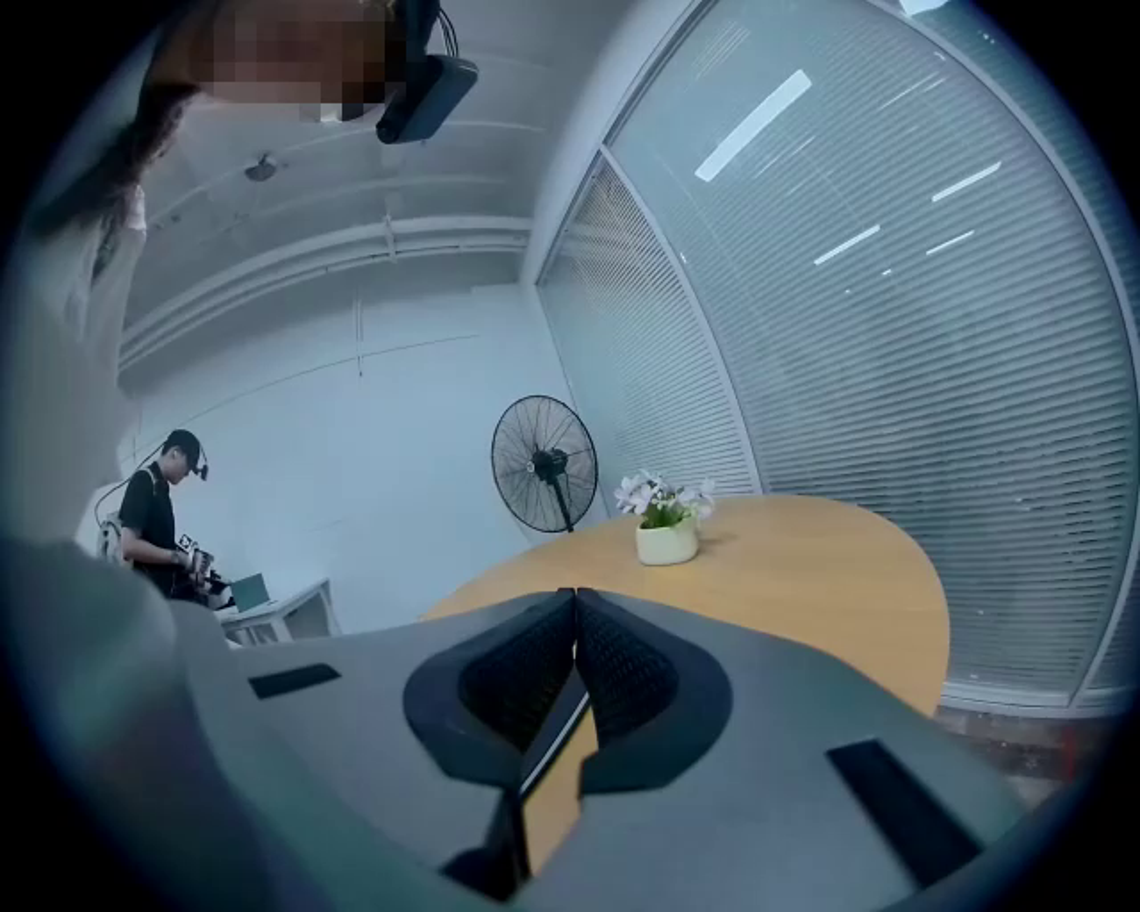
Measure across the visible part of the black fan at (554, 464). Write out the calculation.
Physical size ≈ 58.7 cm
Edges: (492, 464), (595, 464)
Size in the image = 595 - 492 = 103 px
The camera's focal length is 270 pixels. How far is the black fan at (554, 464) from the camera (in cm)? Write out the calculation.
Depth = focal length * physical size / size in the image = 270 * 58.7 / 103 = 153.9 cm
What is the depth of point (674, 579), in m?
0.438
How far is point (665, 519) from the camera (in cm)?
49.9
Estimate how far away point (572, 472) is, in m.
1.511
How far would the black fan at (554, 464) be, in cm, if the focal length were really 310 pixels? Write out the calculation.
Depth = focal length * physical size / size in the image = 310 * 58.7 / 103 = 176.7 cm
